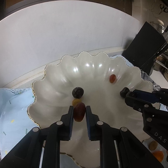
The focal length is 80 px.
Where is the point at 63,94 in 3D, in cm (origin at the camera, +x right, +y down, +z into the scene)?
(-5.3, 2.6, 19.5)

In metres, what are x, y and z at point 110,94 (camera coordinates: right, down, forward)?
(0.073, 0.027, 0.205)

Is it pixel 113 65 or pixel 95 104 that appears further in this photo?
pixel 113 65

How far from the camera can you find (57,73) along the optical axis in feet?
0.660

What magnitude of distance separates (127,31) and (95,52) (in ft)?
0.740

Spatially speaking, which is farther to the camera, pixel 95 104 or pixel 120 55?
pixel 120 55

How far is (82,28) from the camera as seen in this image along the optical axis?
0.641ft

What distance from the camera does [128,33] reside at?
303mm

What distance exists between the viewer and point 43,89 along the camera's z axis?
0.516ft

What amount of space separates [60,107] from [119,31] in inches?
14.52

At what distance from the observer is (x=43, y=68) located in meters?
0.216

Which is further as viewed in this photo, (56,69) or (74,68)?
(74,68)

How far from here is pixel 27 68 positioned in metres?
0.184

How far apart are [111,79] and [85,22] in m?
0.190

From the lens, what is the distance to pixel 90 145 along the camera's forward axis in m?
0.116

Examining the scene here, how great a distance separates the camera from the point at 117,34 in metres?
0.280

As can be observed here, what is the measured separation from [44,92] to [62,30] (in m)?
0.168

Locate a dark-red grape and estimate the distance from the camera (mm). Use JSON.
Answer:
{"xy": [79, 113], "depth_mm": 104}
